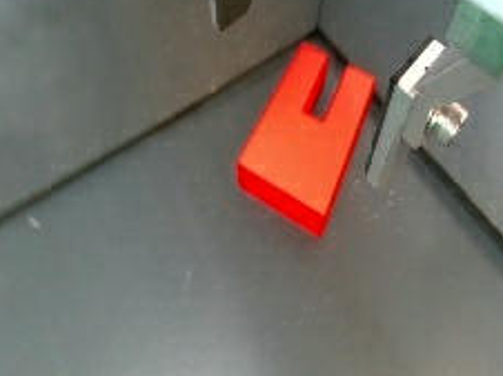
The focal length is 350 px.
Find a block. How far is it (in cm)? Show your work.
Position in the image: (301, 139)
Opposite edges: (264, 112), (350, 159)
Apparent span = √((350 - 264)² + (159 - 112)²) = 98 px
Real span ≈ 6.3 cm
Distance = focal length × real span / apparent span = 350 × 6.3 / 98 = 22.5 cm
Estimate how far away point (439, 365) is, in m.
0.196
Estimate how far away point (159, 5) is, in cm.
25.0
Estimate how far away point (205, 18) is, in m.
0.266
